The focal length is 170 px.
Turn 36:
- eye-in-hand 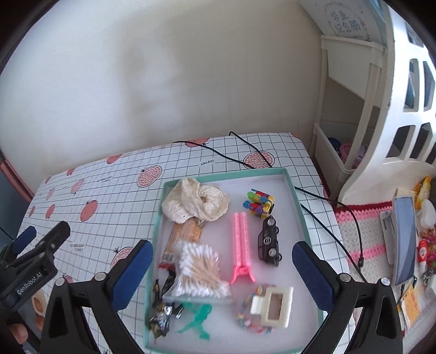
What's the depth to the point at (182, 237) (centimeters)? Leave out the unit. 23.7
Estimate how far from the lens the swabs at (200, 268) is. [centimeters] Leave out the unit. 18.8
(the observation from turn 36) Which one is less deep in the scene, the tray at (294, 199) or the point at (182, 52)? tray at (294, 199)
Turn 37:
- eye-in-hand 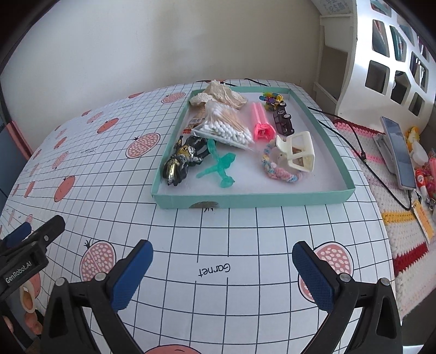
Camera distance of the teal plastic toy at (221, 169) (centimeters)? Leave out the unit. 20.1
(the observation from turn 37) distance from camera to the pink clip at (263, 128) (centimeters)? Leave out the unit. 22.6
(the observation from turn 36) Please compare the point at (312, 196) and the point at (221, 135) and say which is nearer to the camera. point at (312, 196)
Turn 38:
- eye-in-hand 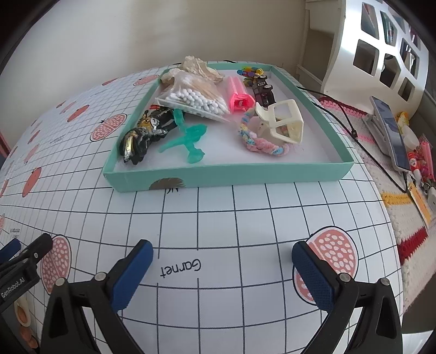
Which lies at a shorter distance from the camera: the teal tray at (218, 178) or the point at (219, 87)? teal tray at (218, 178)
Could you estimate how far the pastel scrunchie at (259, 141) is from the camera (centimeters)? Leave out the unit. 15.5
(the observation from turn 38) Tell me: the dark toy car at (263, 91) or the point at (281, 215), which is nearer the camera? point at (281, 215)
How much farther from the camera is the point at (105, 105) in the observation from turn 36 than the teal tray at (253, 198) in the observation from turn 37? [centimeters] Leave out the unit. 23.7
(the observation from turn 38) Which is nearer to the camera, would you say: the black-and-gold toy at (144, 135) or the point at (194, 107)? black-and-gold toy at (144, 135)
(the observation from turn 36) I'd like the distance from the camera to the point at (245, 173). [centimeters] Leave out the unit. 30.0
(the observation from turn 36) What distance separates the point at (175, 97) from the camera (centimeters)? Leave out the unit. 40.8
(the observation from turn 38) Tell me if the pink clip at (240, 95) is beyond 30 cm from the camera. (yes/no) No
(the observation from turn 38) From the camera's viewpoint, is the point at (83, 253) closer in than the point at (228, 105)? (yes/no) Yes
